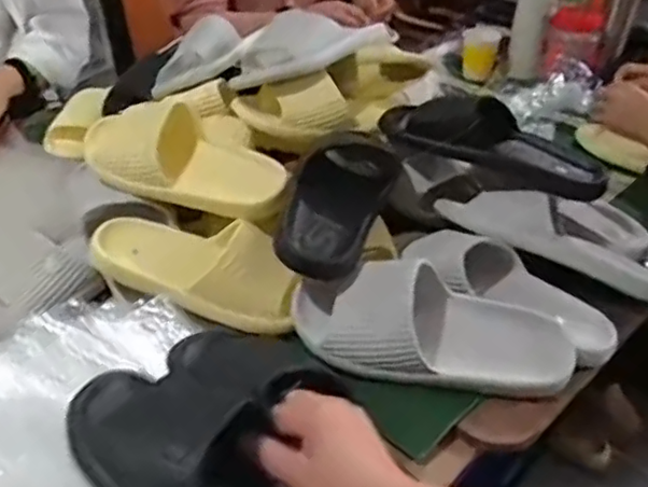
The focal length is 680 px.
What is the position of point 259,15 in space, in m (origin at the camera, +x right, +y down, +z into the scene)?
(-0.150, -0.534, 1.592)

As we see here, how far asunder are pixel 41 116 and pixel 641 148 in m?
1.051

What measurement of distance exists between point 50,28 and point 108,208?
0.717 m

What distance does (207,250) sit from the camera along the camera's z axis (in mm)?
764

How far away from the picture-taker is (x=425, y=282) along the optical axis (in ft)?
2.139

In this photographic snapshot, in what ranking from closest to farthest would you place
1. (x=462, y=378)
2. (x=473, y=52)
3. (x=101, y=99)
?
(x=462, y=378), (x=101, y=99), (x=473, y=52)

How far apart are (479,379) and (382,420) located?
4.22 inches

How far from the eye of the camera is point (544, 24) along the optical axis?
4.708 ft

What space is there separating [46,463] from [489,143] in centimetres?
56.2

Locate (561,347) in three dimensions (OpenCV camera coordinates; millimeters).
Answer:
(228, 100, 657)

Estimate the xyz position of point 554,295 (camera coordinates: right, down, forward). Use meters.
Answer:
(0.255, 0.058, 0.755)

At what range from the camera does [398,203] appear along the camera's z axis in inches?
35.91

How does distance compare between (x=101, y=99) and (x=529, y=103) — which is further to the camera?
(x=529, y=103)

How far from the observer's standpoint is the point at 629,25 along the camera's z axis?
1459mm

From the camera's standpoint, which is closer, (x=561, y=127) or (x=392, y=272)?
(x=392, y=272)

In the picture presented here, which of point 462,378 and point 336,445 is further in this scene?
point 462,378

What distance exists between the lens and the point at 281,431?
500 millimetres

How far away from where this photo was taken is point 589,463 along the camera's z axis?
156.8 centimetres

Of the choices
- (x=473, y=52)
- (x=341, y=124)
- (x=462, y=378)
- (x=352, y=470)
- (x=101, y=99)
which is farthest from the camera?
(x=473, y=52)

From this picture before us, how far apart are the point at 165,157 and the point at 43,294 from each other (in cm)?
19.6

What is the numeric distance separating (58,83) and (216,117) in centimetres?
56.7

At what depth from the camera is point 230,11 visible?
5.239 ft

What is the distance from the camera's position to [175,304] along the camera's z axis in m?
0.693
